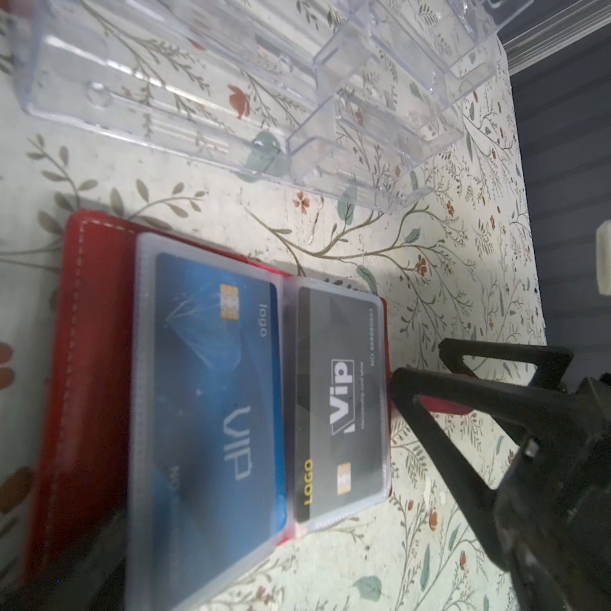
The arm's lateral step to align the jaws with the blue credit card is 33 millimeters left.
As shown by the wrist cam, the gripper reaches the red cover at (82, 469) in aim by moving up.
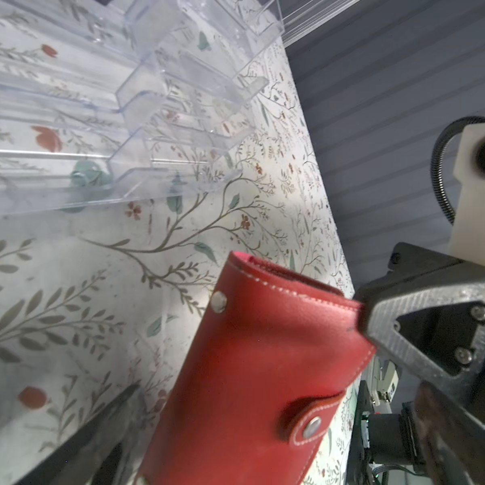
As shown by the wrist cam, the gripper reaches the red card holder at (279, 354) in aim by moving up.
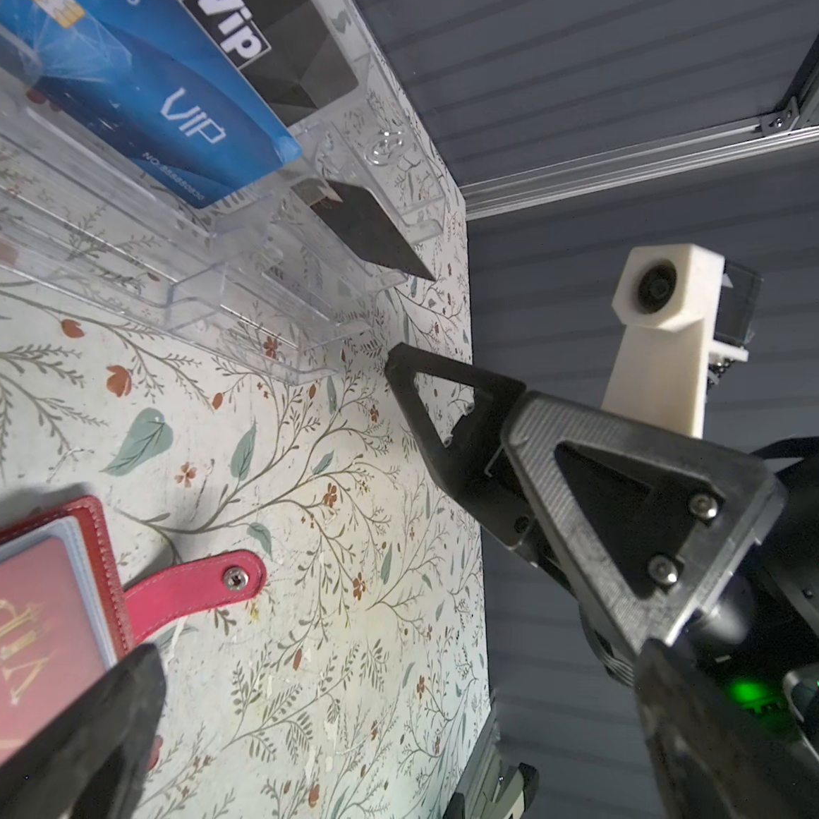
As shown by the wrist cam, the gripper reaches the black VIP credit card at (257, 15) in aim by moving up.
